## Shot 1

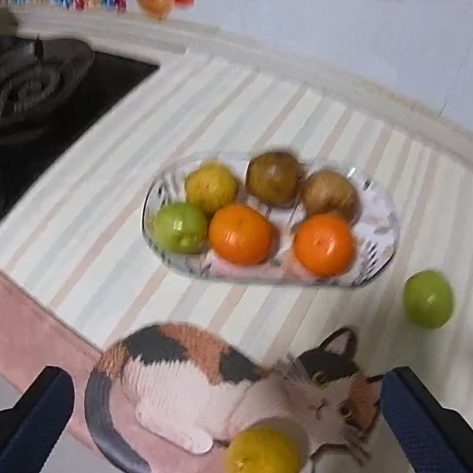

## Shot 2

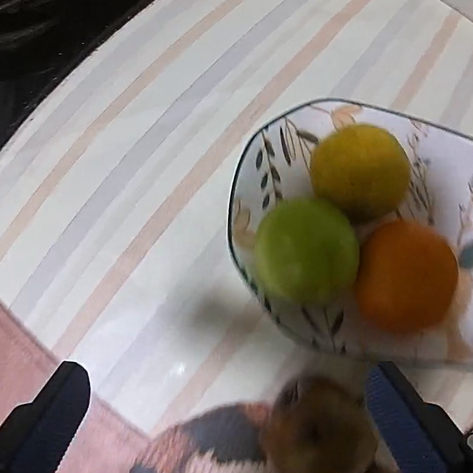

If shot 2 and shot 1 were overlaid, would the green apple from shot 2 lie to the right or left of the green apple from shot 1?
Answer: right
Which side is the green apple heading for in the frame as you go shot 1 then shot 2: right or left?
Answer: right
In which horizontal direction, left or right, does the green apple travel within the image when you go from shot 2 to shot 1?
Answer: left
